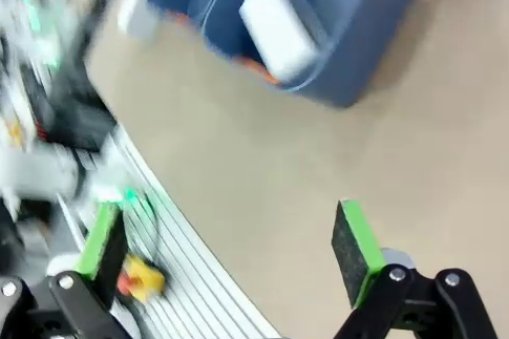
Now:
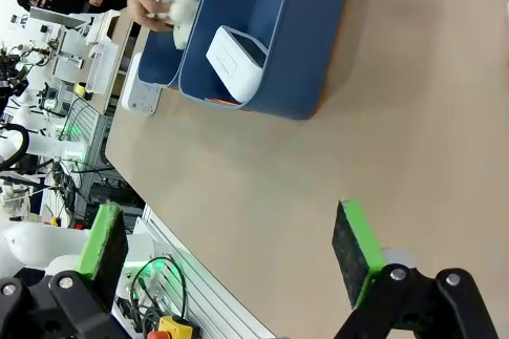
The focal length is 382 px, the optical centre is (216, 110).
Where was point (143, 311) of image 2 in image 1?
hidden
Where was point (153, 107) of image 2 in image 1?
[151, 32]
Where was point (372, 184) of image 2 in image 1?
[404, 202]
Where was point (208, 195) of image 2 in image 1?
[209, 154]
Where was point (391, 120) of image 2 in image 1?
[440, 142]
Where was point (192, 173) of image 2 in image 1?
[192, 124]
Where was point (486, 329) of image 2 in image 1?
on the gripper
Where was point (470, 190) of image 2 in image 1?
[500, 240]
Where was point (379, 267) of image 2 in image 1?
on the gripper
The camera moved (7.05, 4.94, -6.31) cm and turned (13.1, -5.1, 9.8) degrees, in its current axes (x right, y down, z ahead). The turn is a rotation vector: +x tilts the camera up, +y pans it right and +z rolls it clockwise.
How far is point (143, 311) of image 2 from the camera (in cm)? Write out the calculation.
In image 1: hidden, so can't triangulate
Estimated depth ≈ 92.1 cm
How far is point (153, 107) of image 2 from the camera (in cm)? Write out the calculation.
In image 1: (151, 32)
Lens distortion: small
Corrected for the turn = (151, 32) rotated by (-13.1, 5.1, -9.8) degrees = (182, 129)
Shift in x = 182 - 153 = 29 px
Pixels from centre = 182 - 216 = -34 px
Depth = (focal length · move right - pixels from centre · move ahead) / shift = (382 · 7.05 - (-34) · (-6.31)) / 29 = (2693.1 - 214.54) / 29 = 2478.56 / 29 = 85.5 cm
